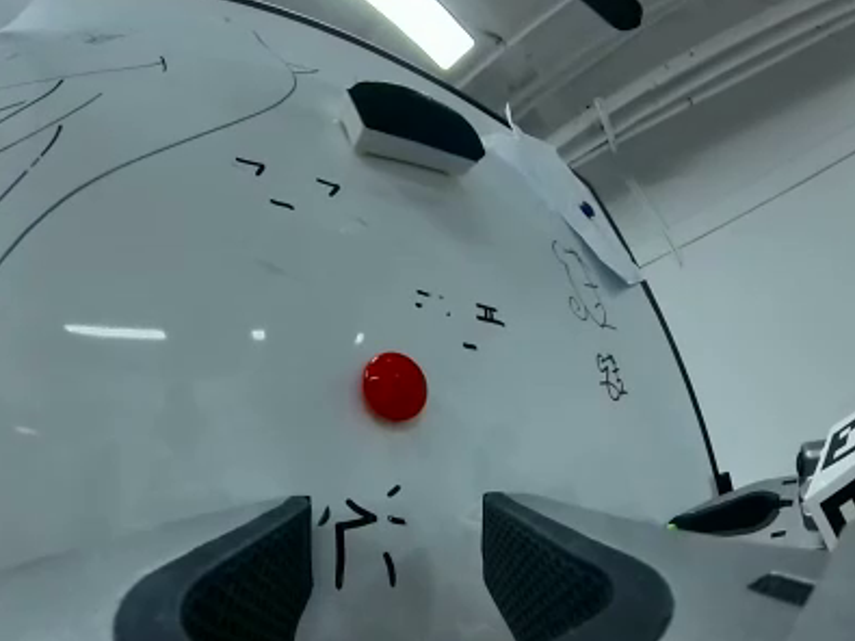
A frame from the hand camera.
* **width of the red magnet at (395, 390) in scene (cm):** 2.8
* **farther from viewpoint the eraser at (412, 124) vs the red magnet at (395, 390):** eraser
